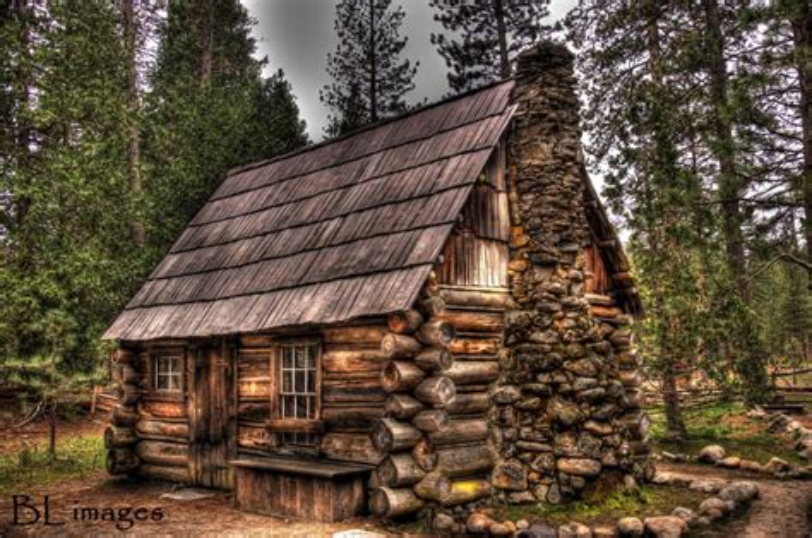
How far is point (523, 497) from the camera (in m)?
8.51
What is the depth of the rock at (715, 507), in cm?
857.8
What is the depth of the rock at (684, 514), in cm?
816.8
